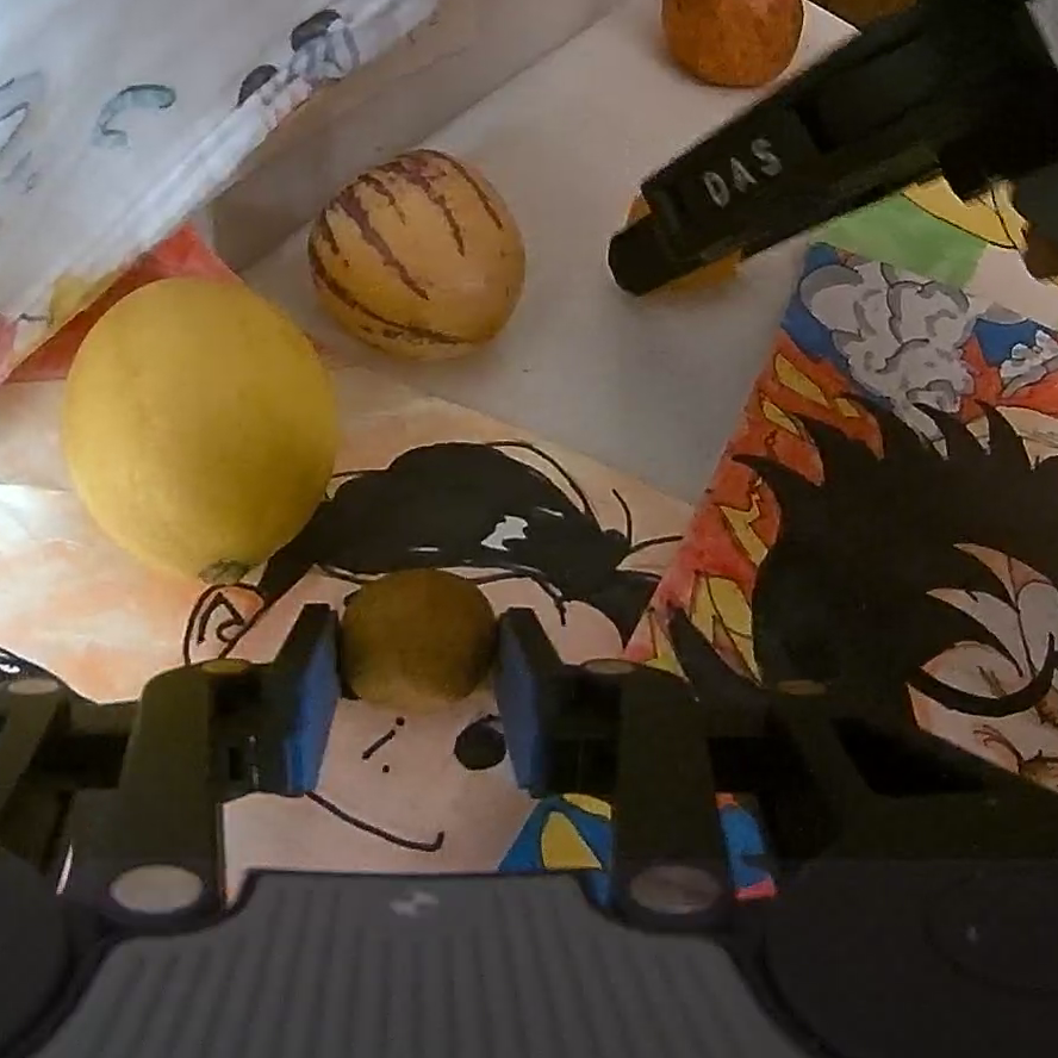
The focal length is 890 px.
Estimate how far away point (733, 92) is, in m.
0.347
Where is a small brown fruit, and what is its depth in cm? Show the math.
Position in the image: (418, 641)
Edges: (418, 570), (418, 715)
Size in pixels = 715 - 570 = 145 px
Physical size ≈ 2.4 cm
Distance = focal length · physical size / size in pixels = 890 · 2.4 / 145 = 14.7 cm
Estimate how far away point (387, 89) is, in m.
0.274
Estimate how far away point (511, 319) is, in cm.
23.6
